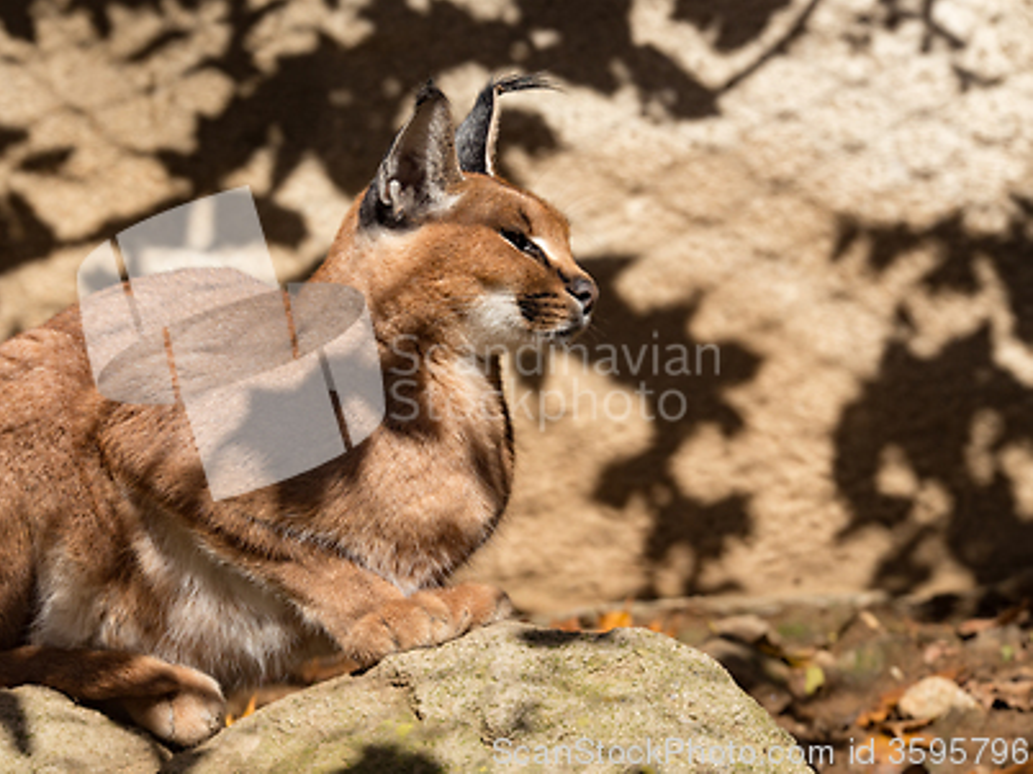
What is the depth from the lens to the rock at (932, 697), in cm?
526.2
